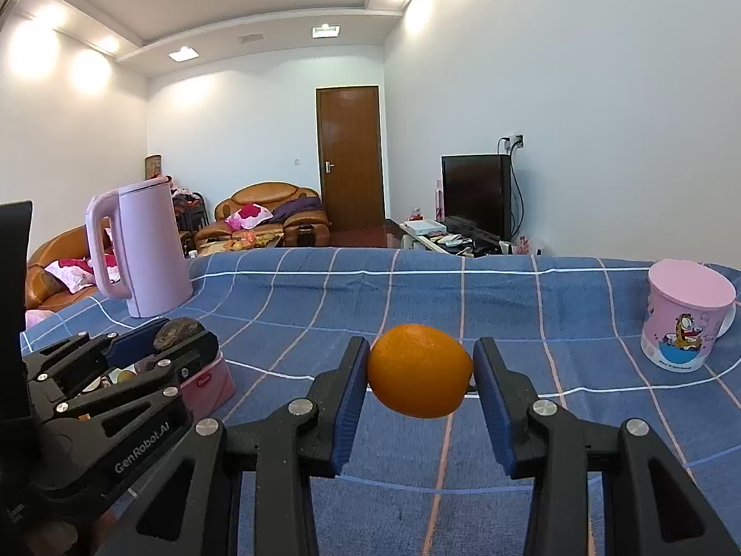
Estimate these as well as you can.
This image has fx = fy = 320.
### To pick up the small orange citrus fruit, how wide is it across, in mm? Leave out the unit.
36

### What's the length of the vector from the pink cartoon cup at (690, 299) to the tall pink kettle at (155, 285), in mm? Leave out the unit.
681

